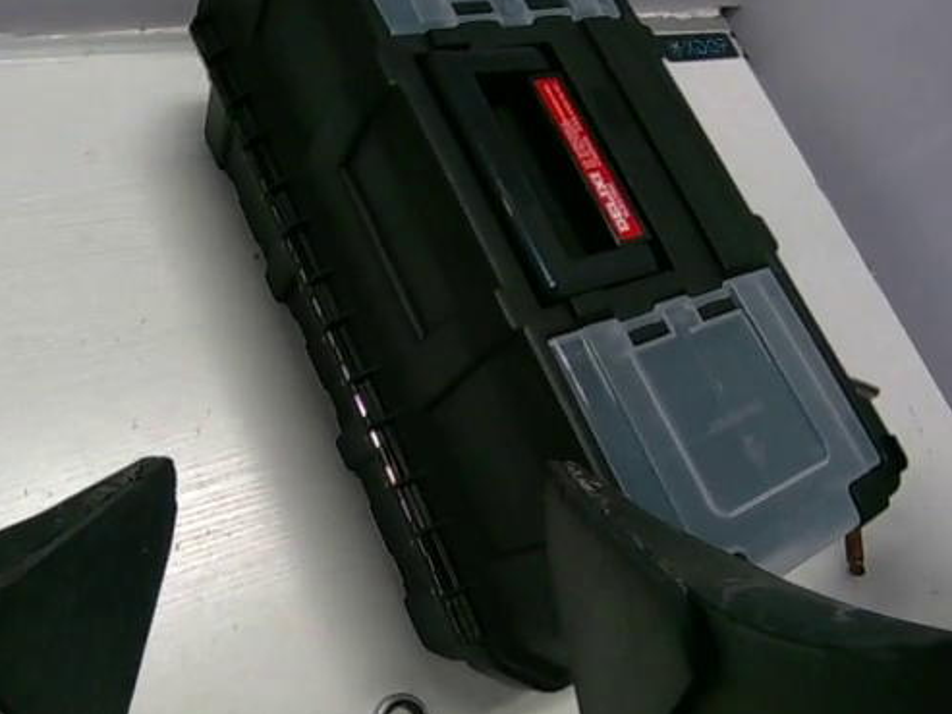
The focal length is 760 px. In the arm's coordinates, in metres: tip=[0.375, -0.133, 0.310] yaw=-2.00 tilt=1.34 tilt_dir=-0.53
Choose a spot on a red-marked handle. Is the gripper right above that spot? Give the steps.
Red-marked handle: pixel (582, 159)
Where the gripper would land: (174, 642)
Gap right in the picture ≈ 0.130 m
Gap up in the picture ≈ 0.189 m
Picture right, in the arm's axes = (cos(yaw), sin(yaw)) = (cos(-2.00), sin(-2.00)) = (-0.416, -0.909)
Picture up, in the arm's axes = (-sin(yaw), cos(yaw)) = (0.909, -0.416)
Move = gap right × picture right + gap up × picture up = 0.130 × (-0.416, -0.909) + 0.189 × (0.909, -0.416) = (0.118, -0.197) m
New position = tip + move = (0.375, -0.133) + (0.118, -0.197) = (0.493, -0.330) m
Distance to move = √(0.118² + (-0.197)²) = 0.230 m
Lined up (within 0.02 m)? 0.230 ≥ 0.02, so no
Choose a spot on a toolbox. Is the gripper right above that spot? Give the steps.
Toolbox: pixel (418, 309)
Where the gripper would land: (174, 642)
Gap right in the picture ≈ 0.070 m
Gap up in the picture ≈ 0.126 m
Picture right, in the arm's axes = (cos(yaw), sin(yaw)) = (cos(-2.00), sin(-2.00)) = (-0.416, -0.909)
Picture up, in the arm's axes = (-sin(yaw), cos(yaw)) = (0.909, -0.416)
Move = gap right × picture right + gap up × picture up = 0.070 × (-0.416, -0.909) + 0.126 × (0.909, -0.416) = (0.085, -0.116) m
New position = tip + move = (0.375, -0.133) + (0.085, -0.116) = (0.460, -0.249) m
Distance to move = √(0.085² + (-0.116)²) = 0.144 m
Lined up (within 0.02 m)? 0.144 ≥ 0.02, so no
